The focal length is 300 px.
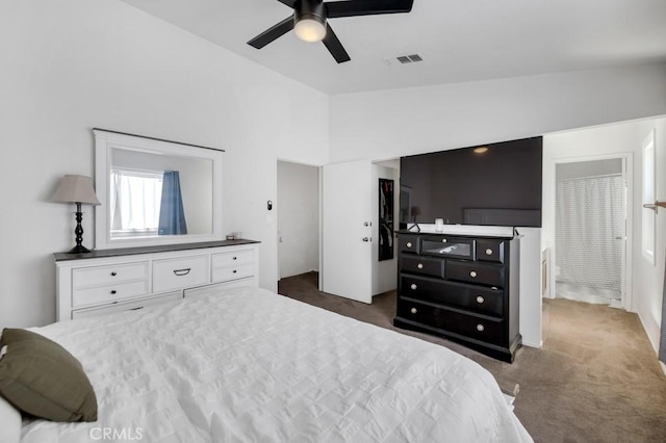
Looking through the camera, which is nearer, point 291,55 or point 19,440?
point 19,440

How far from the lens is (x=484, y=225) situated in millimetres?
3049

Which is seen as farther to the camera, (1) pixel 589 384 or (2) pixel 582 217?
(2) pixel 582 217

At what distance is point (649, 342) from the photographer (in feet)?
9.59

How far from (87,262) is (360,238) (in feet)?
9.85

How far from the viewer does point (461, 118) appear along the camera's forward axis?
3408mm

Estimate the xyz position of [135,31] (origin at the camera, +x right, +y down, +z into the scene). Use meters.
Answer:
(-1.81, -1.75, 2.76)

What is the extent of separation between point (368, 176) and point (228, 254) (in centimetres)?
219

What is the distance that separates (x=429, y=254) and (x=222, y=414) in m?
2.61

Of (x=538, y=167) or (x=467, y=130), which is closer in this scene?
(x=538, y=167)

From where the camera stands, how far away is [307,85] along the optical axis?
4.29m

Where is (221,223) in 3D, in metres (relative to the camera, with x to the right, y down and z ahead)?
(-1.26, 0.02, 3.39)

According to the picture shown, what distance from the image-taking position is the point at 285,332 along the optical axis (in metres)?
1.48

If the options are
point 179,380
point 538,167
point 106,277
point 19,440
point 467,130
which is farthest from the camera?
point 467,130

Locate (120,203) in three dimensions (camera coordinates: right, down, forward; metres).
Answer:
(-1.89, -0.16, 2.67)

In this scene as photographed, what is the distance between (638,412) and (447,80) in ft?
10.7

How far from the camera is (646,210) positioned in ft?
11.3

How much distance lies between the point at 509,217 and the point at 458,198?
526 millimetres

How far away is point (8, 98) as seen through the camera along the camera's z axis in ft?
7.15

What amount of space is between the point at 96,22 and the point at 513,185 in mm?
3969

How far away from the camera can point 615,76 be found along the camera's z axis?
8.37 feet

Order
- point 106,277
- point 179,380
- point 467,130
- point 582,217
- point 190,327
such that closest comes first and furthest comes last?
point 179,380 → point 190,327 → point 106,277 → point 467,130 → point 582,217

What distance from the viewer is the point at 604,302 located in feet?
13.6
